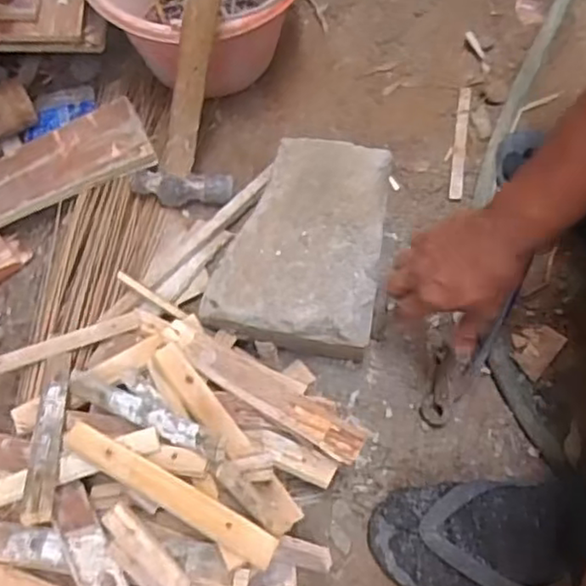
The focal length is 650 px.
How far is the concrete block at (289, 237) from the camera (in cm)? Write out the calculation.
Edge pixels: (320, 139), (280, 346)
Physical size ≈ 22.3 cm
Size in the image = √((320 - 280)² + (346 - 139)²) = 211 px
Depth = focal length × physical size / size in the image = 650 × 22.3 / 211 = 68.7 cm
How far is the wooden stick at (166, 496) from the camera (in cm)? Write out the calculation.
Edge pixels: (67, 431), (272, 558)
Physical size ≈ 19.3 cm
Size in the image = √((272 - 67)² + (558 - 431)²) = 241 px
Depth = focal length × physical size / size in the image = 650 × 19.3 / 241 = 52.1 cm
